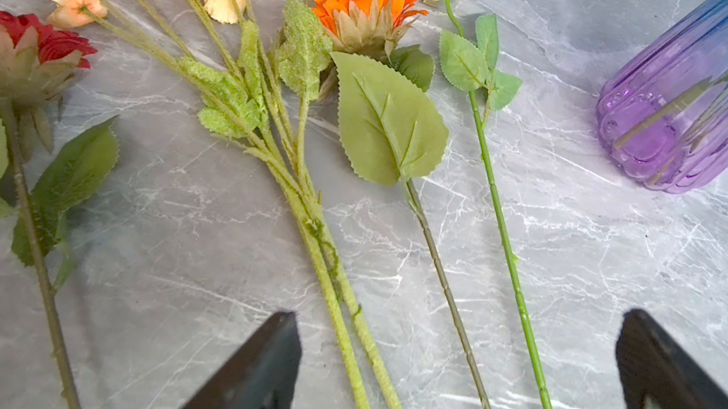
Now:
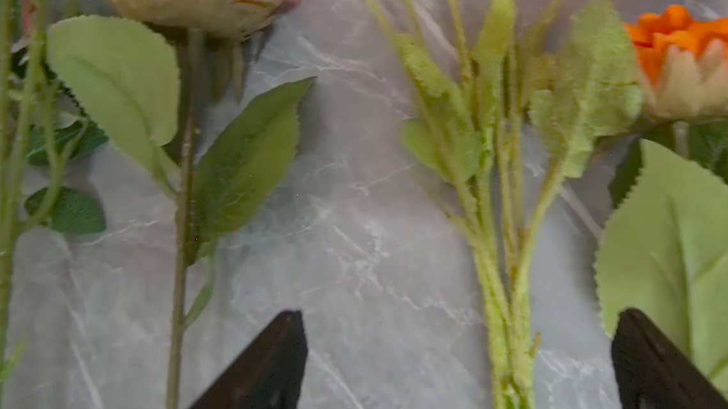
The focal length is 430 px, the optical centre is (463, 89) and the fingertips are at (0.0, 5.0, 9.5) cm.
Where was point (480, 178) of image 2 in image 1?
[262, 127]
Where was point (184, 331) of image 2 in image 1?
[54, 295]
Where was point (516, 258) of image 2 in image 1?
[295, 158]
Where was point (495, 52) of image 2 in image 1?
[251, 52]
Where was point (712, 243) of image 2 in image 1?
[380, 92]
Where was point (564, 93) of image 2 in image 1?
[295, 57]
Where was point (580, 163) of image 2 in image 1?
[315, 91]
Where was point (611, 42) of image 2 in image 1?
[305, 17]
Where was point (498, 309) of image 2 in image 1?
[292, 188]
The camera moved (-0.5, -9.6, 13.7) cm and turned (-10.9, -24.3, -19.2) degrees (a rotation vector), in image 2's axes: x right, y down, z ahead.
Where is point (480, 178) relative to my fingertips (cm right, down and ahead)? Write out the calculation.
Same point in image 1: (262, 127)
Lens distortion: small
Without the rotation = (262, 127) rotated by (10.9, 24.3, 19.2) degrees = (466, 12)
Shift in y = 12 - 178 = -166 px
Pixels from centre = 12 - 89 = -77 px
Depth = (focal length * move down - pixels from centre * move ahead) / shift = (430 * (-9.6) - (-77) * 13.7) / (-166) = (-4128 - (-1054.9)) / (-166) = -3073.1 / (-166) = 18.5 cm
Right of the camera ≈ 0.8 cm
Down from the camera ≈ 3.6 cm
Offset = (right, down, depth) - fingertips = (0.8, 3.6, 18.5) - (0.0, 5.0, 9.5) = (0.8, -1.4, 9.0) cm
If I closed now, would that point be between the fingertips? no
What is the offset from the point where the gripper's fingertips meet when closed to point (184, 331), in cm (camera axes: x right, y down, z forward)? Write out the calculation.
Same point in image 1: (54, 295)
Lens distortion: small
Without the rotation = (54, 295) rotated by (10.9, 24.3, 19.2) degrees = (300, 87)
Shift in y = 87 - 331 = -244 px
Pixels from centre = 87 - 89 = -2 px
Depth = (focal length * move down - pixels from centre * move ahead) / shift = (430 * (-9.6) - (-2) * 13.7) / (-244) = (-4128 - (-27.4)) / (-244) = -4100.6 / (-244) = 16.8 cm
Right of the camera ≈ -10.9 cm
Down from the camera ≈ 8.9 cm
Offset = (right, down, depth) - fingertips = (-10.9, 8.9, 16.8) - (0.0, 5.0, 9.5) = (-10.9, 3.9, 7.3) cm
If I closed now, would that point be between the fingertips? no
